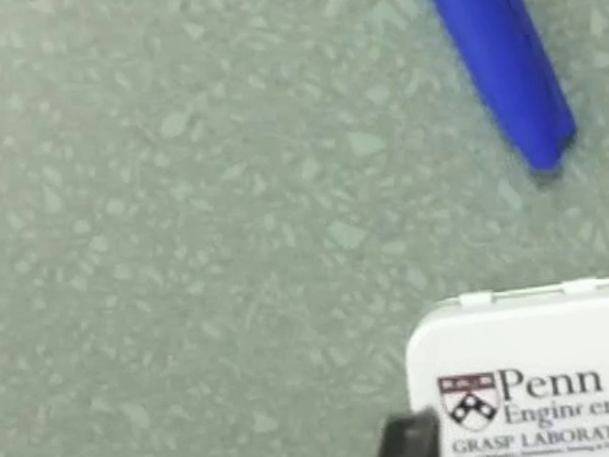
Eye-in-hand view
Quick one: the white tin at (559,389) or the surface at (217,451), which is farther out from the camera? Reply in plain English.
The surface at (217,451), I'd say.
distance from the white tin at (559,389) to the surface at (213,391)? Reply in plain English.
They're about 8.9 cm apart.
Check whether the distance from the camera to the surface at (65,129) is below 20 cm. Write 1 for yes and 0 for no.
0
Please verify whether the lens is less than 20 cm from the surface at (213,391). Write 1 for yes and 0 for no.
0
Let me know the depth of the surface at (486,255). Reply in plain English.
Looks like 23.5 cm.
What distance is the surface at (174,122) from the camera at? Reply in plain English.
The camera is 24.5 cm from the surface at (174,122).
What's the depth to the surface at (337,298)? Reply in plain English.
Around 24.9 cm.
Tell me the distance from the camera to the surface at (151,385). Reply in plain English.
27.2 cm from the camera.
